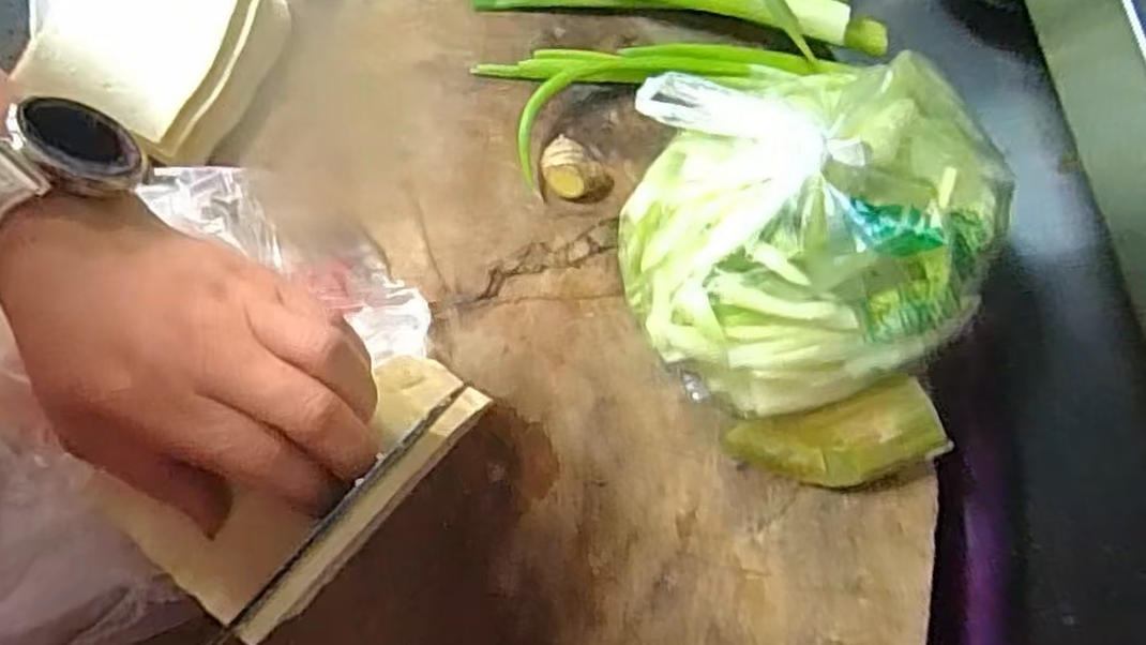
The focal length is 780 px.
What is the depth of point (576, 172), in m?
0.356
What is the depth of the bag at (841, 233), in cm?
32.7
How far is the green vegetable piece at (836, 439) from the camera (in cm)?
32.1
